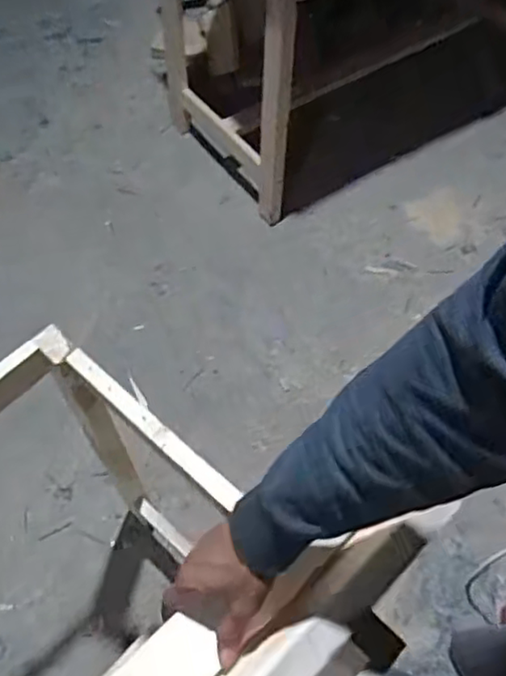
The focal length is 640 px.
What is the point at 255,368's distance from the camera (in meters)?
1.665

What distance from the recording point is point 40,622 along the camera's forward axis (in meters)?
1.332

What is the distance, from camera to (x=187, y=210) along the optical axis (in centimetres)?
198.5

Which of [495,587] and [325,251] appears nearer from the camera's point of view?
[495,587]

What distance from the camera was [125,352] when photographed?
65.25 inches

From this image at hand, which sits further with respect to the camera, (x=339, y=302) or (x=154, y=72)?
(x=154, y=72)

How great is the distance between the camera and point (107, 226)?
185.4cm

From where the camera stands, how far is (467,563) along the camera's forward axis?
4.429ft

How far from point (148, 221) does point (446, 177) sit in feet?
3.048

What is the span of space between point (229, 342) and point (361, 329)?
13.94 inches

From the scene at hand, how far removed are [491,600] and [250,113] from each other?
1.433 meters

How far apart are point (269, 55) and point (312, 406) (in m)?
0.818

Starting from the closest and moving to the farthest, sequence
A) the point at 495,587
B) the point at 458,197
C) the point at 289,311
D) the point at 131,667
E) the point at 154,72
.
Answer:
the point at 131,667, the point at 495,587, the point at 289,311, the point at 458,197, the point at 154,72

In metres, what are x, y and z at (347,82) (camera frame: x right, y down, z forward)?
(0.292, -0.792, 1.989)

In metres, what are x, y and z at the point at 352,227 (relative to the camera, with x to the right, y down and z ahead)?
(0.286, -0.319, 1.871)

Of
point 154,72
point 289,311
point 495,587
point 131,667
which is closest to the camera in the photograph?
point 131,667

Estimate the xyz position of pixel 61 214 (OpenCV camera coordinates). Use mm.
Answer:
(-564, -365, 1855)

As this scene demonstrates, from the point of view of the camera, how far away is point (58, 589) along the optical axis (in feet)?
4.489

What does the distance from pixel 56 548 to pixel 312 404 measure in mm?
672

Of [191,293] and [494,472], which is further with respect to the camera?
[191,293]

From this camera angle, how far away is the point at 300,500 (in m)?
0.518

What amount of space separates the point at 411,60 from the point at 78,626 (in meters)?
1.907

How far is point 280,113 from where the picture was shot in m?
1.557
